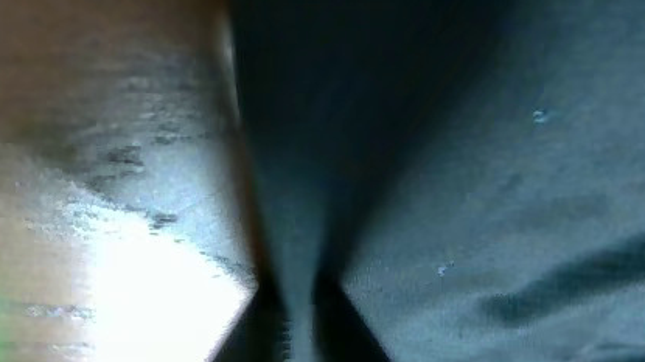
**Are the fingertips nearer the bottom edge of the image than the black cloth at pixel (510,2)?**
yes

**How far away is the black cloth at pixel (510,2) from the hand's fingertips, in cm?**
6.7 cm

